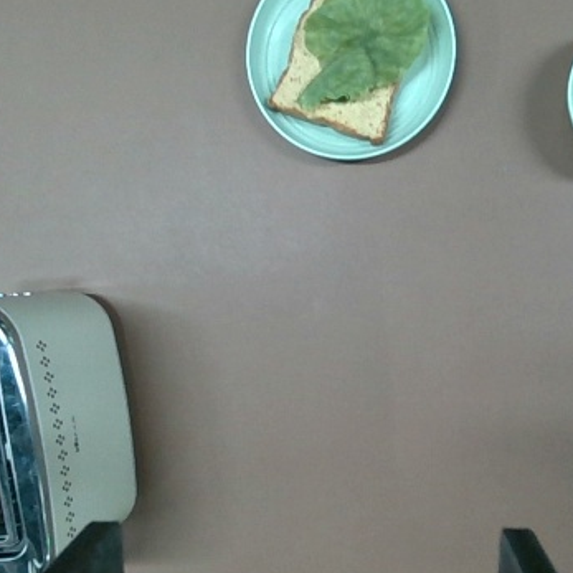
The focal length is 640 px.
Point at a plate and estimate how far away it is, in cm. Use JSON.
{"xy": [425, 86], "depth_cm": 61.2}
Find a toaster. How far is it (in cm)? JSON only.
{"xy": [14, 372], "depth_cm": 49.7}
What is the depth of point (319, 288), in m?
0.646
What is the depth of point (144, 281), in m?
0.664
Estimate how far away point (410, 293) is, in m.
0.637
